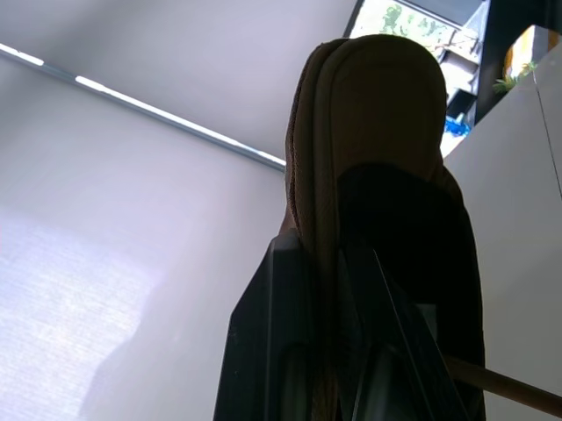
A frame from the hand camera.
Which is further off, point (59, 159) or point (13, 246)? point (59, 159)
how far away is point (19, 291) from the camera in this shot approximately 62.4 cm
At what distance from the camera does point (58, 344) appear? approximately 61.0 cm
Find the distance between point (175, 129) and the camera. approximately 89.2 cm
